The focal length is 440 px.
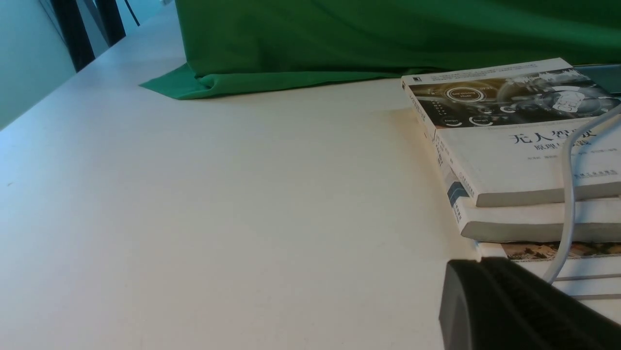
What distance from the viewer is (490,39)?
0.558 meters

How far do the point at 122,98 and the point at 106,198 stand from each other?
25.1 centimetres

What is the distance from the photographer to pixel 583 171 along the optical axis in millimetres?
324

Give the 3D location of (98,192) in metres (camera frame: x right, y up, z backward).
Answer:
(-0.205, -0.012, -0.422)

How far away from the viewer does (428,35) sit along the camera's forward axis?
1.820 ft

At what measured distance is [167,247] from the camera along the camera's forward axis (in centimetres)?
34.8

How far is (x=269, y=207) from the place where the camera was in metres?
0.382

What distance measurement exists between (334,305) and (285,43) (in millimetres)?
376

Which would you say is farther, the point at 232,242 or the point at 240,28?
the point at 240,28

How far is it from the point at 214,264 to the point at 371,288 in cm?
11.8

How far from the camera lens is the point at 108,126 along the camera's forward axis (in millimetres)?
544

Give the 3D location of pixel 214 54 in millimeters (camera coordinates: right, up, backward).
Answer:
(-125, 160, -560)

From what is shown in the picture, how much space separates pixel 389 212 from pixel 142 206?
22.0 cm

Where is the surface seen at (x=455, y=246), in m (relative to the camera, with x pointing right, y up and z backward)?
(0.106, -0.049, -0.325)

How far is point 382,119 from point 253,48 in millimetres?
190

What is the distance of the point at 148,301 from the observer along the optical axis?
304mm

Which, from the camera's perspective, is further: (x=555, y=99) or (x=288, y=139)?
(x=288, y=139)

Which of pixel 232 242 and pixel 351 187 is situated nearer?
pixel 232 242

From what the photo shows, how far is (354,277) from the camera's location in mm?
308

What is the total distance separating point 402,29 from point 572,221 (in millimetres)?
341

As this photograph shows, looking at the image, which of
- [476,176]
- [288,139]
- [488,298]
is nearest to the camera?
[488,298]

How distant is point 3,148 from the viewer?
1.694 feet

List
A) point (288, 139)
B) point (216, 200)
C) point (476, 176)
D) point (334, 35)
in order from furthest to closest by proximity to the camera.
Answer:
point (334, 35), point (288, 139), point (216, 200), point (476, 176)
